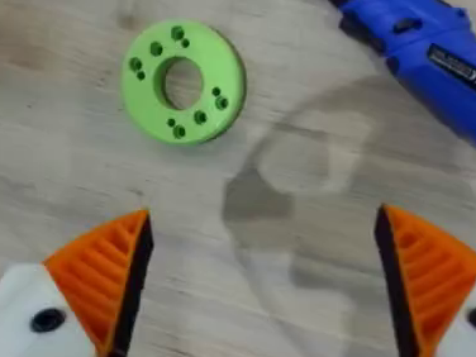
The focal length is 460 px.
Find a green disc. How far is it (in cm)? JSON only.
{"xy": [177, 39], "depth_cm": 33.2}
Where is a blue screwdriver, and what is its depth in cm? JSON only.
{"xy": [400, 19], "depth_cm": 28.6}
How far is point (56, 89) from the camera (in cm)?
36.9
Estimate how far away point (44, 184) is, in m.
0.39
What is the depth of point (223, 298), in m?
0.38
